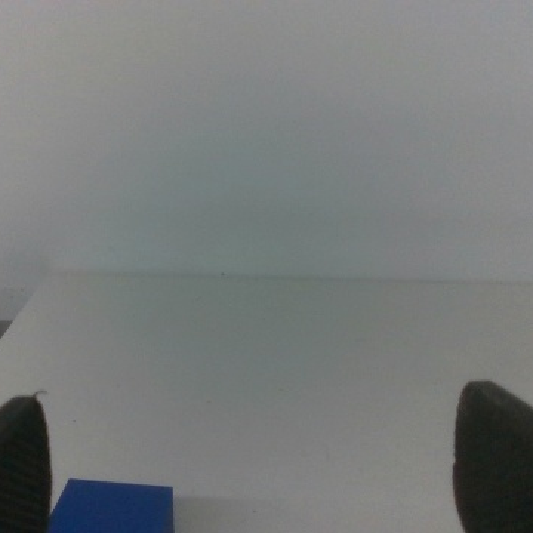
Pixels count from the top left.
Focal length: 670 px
Query: In this picture, how far from the camera is the blue cube at pixel (x=111, y=502)?
Result: 30.4 cm
Query: Is the blue cube at pixel (x=111, y=502) left or right of the gripper, and by how much?
Result: left by 5.8 cm
